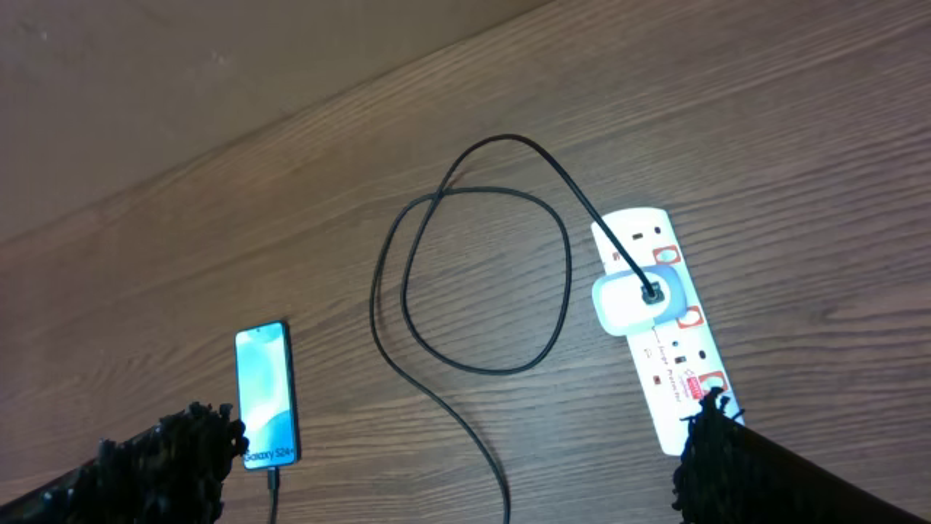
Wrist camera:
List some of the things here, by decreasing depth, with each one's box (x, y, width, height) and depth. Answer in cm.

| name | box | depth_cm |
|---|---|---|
| smartphone | [236, 322, 64, 148] | 54.0 |
| white power strip | [592, 208, 148, 248] | 38.5 |
| white charger plug | [592, 265, 95, 71] | 37.6 |

